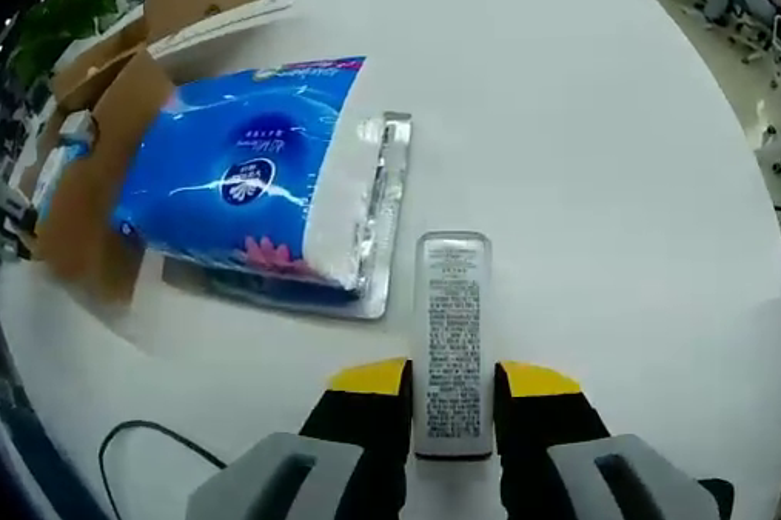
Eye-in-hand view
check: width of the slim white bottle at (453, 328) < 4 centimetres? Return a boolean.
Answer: true
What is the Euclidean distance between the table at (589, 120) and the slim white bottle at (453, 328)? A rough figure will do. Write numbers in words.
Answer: fifteen centimetres
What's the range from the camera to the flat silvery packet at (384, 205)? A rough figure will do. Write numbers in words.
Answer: sixteen centimetres
